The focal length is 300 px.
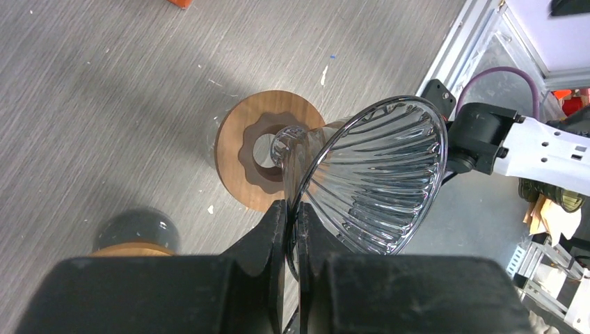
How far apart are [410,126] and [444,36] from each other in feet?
1.449

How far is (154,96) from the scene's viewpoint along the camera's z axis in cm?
33.0

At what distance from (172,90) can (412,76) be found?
36.3 centimetres

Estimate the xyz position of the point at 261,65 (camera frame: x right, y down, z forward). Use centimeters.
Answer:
(-4.2, -12.9, 37.5)

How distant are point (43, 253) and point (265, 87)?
11.91 inches

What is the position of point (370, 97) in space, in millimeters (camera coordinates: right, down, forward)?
(114, -108, 454)

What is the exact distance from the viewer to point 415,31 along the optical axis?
1.547ft

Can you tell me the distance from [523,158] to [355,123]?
1.005 ft

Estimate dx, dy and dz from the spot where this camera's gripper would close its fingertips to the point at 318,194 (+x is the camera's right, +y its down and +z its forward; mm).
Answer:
(15, -4, 14)

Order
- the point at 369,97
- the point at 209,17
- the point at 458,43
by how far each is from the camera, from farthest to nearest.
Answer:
the point at 458,43 > the point at 369,97 > the point at 209,17

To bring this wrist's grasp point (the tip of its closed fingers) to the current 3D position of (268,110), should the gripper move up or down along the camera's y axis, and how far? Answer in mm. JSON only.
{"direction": "up", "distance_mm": 63}

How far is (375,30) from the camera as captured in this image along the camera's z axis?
1.444ft

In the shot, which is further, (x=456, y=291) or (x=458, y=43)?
(x=458, y=43)

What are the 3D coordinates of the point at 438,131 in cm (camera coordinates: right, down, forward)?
(7.6, -2.0, 15.9)

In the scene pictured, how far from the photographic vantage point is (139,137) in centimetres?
33.0

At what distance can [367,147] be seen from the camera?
0.533 ft

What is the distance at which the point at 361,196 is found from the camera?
172mm

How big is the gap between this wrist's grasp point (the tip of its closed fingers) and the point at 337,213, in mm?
33

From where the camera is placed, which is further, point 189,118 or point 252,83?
point 252,83

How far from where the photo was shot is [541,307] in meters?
0.746

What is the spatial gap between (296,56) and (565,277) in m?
0.955

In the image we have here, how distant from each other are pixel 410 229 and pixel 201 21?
1.025 ft

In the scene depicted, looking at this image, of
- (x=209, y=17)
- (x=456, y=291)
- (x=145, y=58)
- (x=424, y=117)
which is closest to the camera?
(x=456, y=291)

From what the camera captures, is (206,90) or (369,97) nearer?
(206,90)

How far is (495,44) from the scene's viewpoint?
55.1 centimetres

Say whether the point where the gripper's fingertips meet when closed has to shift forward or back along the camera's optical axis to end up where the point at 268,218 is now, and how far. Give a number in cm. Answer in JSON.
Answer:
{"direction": "back", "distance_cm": 3.7}

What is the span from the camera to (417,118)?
151mm
